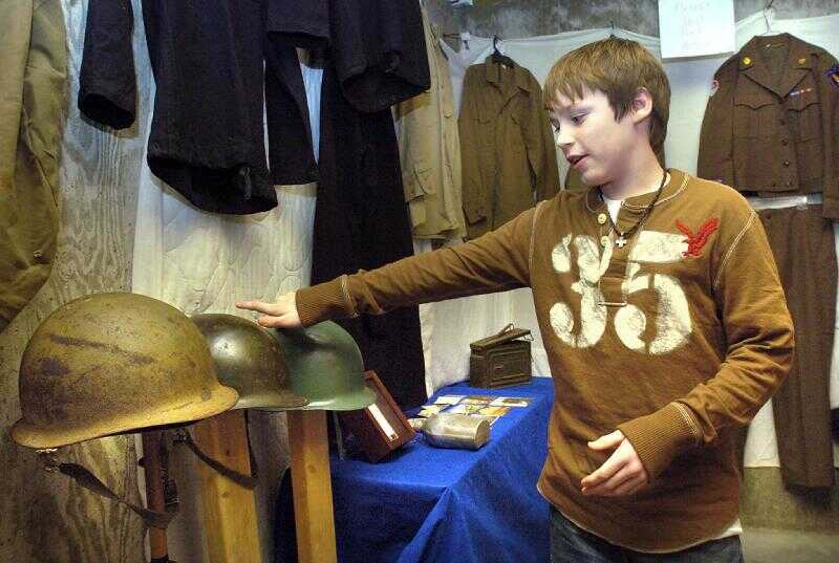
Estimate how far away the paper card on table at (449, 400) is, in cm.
286.7
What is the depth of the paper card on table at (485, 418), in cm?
246.1
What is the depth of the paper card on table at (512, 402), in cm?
278.3
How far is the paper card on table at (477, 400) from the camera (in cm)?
285.9
